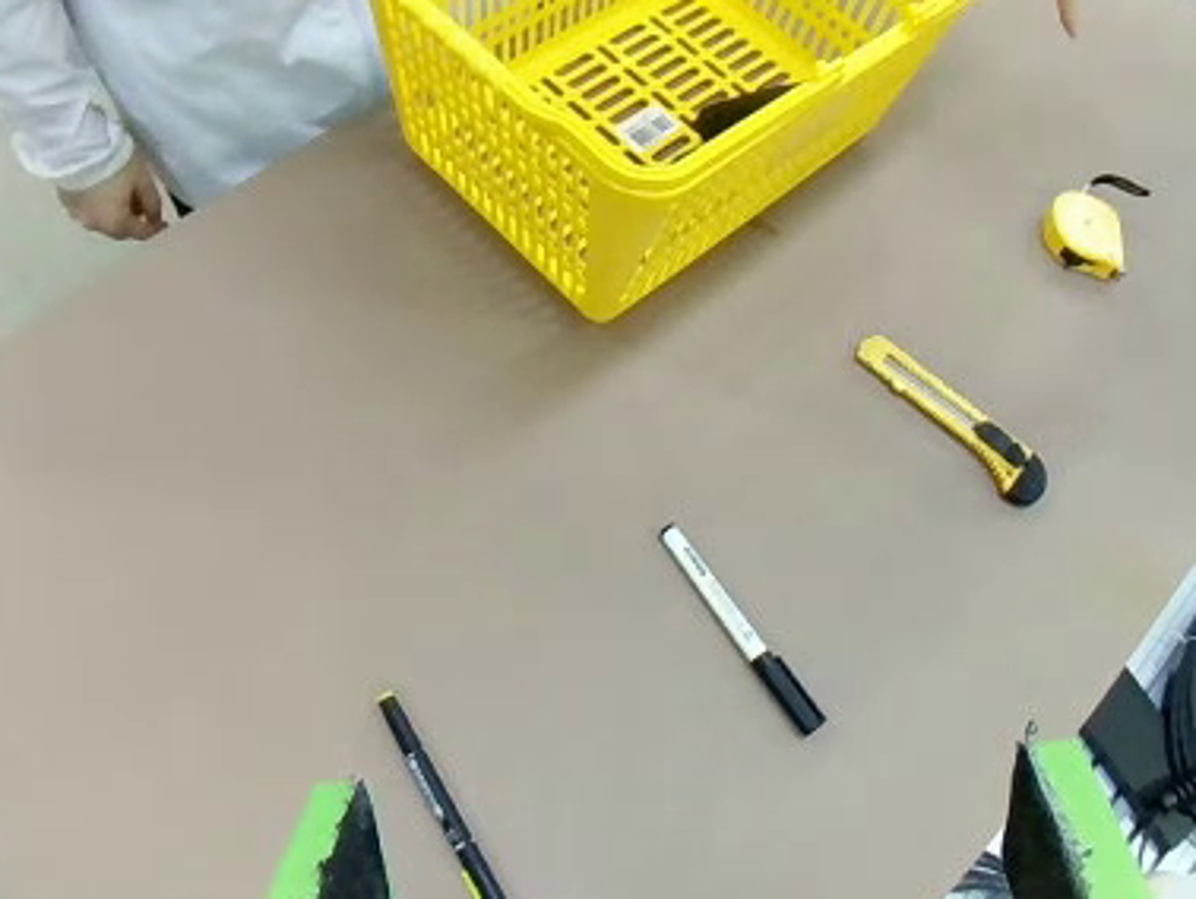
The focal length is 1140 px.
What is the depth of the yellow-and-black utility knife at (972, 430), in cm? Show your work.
Real span ≈ 14.6 cm
Opposite edges: (873, 336), (1040, 495)
Span in the image = √((1040 − 873)² + (495 − 336)²) = 231 px
Distance = focal length × real span / span in the image = 1140 × 14.6 / 231 = 72.1 cm
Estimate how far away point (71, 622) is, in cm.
55.9
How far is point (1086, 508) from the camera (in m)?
0.695
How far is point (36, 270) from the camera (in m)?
1.647
